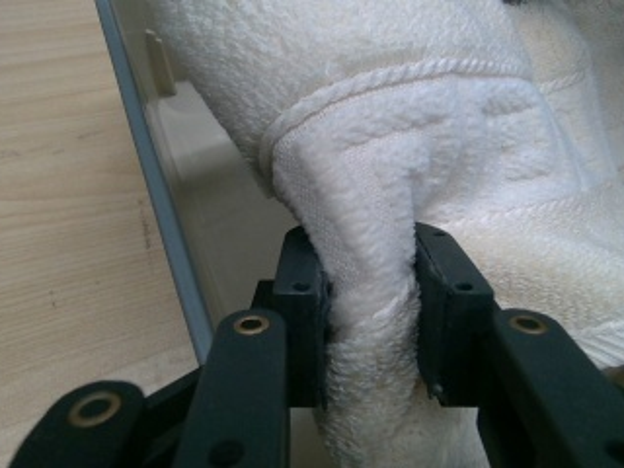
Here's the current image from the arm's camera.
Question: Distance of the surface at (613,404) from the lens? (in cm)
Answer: Maybe 5.3 cm.

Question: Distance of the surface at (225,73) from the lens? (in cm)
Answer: Maybe 8.7 cm.

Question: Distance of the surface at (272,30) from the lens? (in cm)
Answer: Maybe 8.5 cm.

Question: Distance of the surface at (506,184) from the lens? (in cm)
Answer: Maybe 13.7 cm.

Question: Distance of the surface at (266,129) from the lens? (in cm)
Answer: Maybe 8.9 cm.

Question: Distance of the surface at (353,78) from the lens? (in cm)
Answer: Maybe 8.9 cm.

